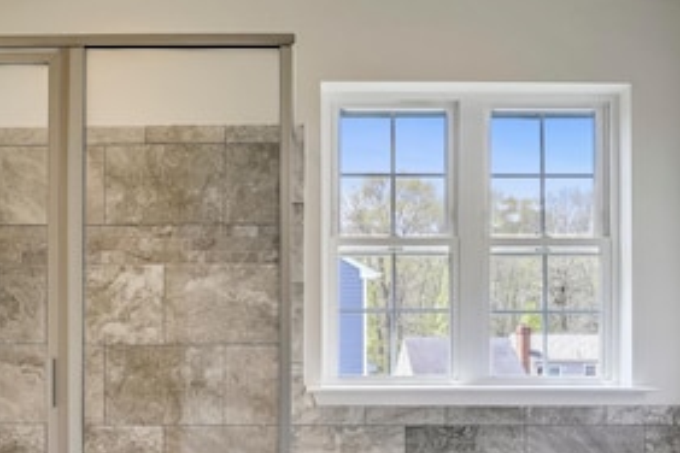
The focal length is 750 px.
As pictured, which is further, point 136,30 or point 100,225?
point 136,30

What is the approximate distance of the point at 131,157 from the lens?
2.29m

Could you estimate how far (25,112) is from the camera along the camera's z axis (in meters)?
2.20

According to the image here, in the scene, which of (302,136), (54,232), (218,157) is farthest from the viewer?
(302,136)

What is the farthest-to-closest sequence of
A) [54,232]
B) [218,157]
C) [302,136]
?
[302,136] > [218,157] > [54,232]

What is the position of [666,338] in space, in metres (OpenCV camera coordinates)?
(1.23, 0.44, 2.91)

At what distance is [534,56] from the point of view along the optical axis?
9.72ft

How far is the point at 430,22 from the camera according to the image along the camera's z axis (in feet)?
9.65

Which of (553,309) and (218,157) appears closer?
(218,157)

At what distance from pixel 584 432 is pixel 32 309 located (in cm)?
203

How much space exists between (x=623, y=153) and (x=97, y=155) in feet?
6.52

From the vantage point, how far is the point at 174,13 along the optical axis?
289 centimetres

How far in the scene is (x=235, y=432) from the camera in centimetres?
222

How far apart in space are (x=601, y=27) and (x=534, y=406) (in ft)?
4.72

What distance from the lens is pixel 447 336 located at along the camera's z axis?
295 cm

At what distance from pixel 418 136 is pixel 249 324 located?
1.18 metres

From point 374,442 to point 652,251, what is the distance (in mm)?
1274

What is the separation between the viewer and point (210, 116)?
2.32 meters

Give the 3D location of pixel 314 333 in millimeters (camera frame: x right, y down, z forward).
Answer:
(-99, 408, 2790)

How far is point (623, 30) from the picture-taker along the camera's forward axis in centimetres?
301

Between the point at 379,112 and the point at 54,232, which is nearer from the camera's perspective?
the point at 54,232

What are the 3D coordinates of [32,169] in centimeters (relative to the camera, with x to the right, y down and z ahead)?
(-93, -17, 224)

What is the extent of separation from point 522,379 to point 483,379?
0.50 ft
